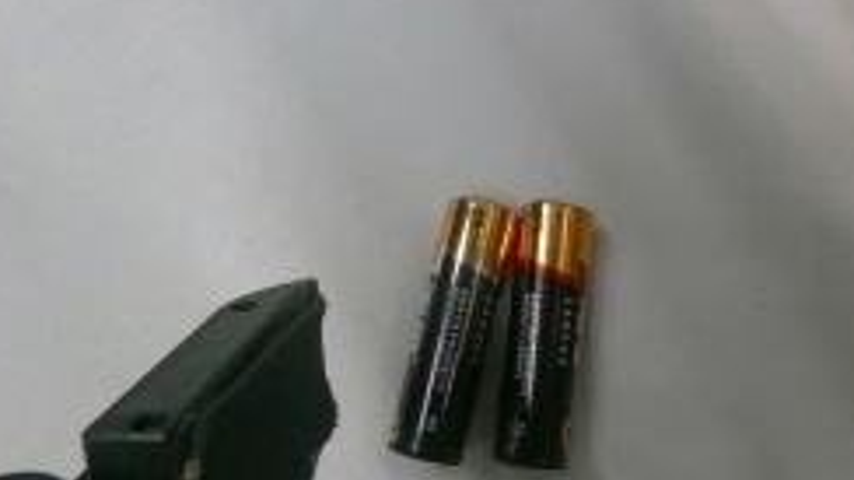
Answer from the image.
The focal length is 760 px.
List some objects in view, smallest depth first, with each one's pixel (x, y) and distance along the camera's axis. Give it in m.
- black and copper battery: [432, 422], 0.137 m
- black and copper battery: [554, 240], 0.143 m

